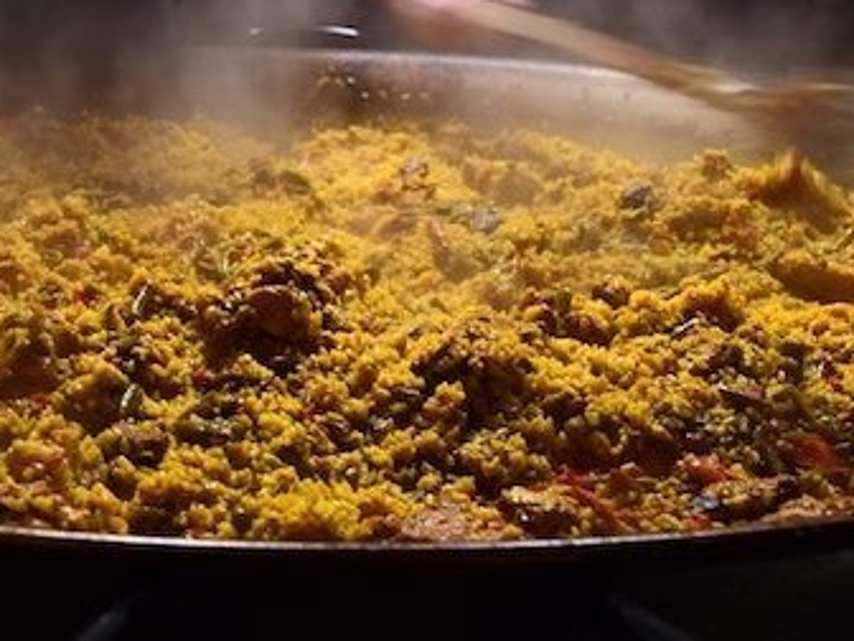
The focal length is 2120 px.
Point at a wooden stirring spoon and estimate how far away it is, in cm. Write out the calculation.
Pixel: (639, 59)
Opposite edges: (466, 8), (847, 90)
Size in pixels = sqrt((847 - 466)^2 + (90 - 8)^2) = 390 px
Real size: about 37.5 cm
Distance from the camera = focal length * real size / size in pixels = 2120 * 37.5 / 390 = 203.8 cm
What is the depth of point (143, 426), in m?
1.65
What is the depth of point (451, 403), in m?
1.68
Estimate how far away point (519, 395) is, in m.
1.69
